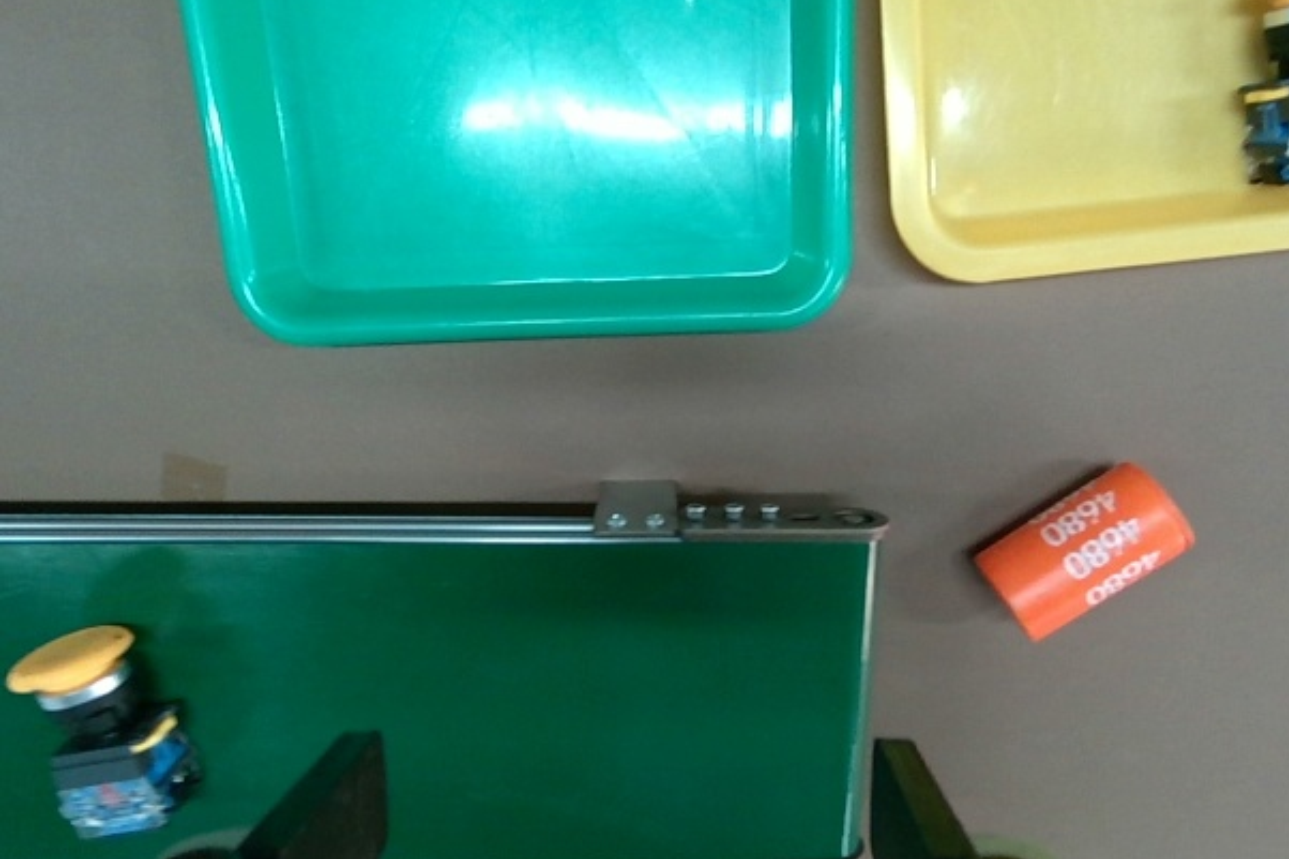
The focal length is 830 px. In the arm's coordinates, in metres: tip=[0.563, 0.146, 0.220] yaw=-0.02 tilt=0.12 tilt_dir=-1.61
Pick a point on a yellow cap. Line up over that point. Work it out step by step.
Yellow cap: at (65, 667)
Spot straight below the gripper: (662, 471)
Error right in the picture ≈ -0.226 m
Error up in the picture ≈ -0.052 m
Picture right, in the arm's axes = (cos(yaw), sin(yaw)) = (cos(-0.02), sin(-0.02)) = (1.000, -0.020)
Picture up, in the arm's axes = (-sin(yaw), cos(yaw)) = (0.020, 1.000)
Move = error right * picture right + error up * picture up = -0.226 * (1.000, -0.020) + (-0.052) * (0.020, 1.000) = (-0.227, -0.047) m
New position = tip + move = (0.563, 0.146) + (-0.227, -0.047) = (0.336, 0.099) m
Length of the move = sqrt((-0.227)^2 + (-0.047)^2) = 0.232 m
Lined up to begin with (within 0.02 m)? 0.232 >= 0.02, so no
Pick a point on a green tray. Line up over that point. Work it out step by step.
Green tray: at (478, 138)
Spot straight below the gripper: (662, 471)
Error right in the picture ≈ -0.073 m
Error up in the picture ≈ 0.146 m
Picture right, in the arm's axes = (cos(yaw), sin(yaw)) = (cos(-0.02), sin(-0.02)) = (1.000, -0.020)
Picture up, in the arm's axes = (-sin(yaw), cos(yaw)) = (0.020, 1.000)
Move = error right * picture right + error up * picture up = -0.073 * (1.000, -0.020) + 0.146 * (0.020, 1.000) = (-0.070, 0.147) m
New position = tip + move = (0.563, 0.146) + (-0.070, 0.147) = (0.493, 0.293) m
Length of the move = sqrt((-0.070)^2 + 0.147^2) = 0.163 m
Lined up to begin with (within 0.02 m)? 0.163 >= 0.02, so no
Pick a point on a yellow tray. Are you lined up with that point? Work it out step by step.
Yellow tray: at (1063, 73)
Spot straight below the gripper: (662, 471)
Error right in the picture ≈ 0.167 m
Error up in the picture ≈ 0.167 m
Picture right, in the arm's axes = (cos(yaw), sin(yaw)) = (cos(-0.02), sin(-0.02)) = (1.000, -0.020)
Picture up, in the arm's axes = (-sin(yaw), cos(yaw)) = (0.020, 1.000)
Move = error right * picture right + error up * picture up = 0.167 * (1.000, -0.020) + 0.167 * (0.020, 1.000) = (0.170, 0.164) m
New position = tip + move = (0.563, 0.146) + (0.170, 0.164) = (0.733, 0.310) m
Length of the move = sqrt(0.170^2 + 0.164^2) = 0.236 m
Lined up (within 0.02 m)? 0.236 >= 0.02, so no
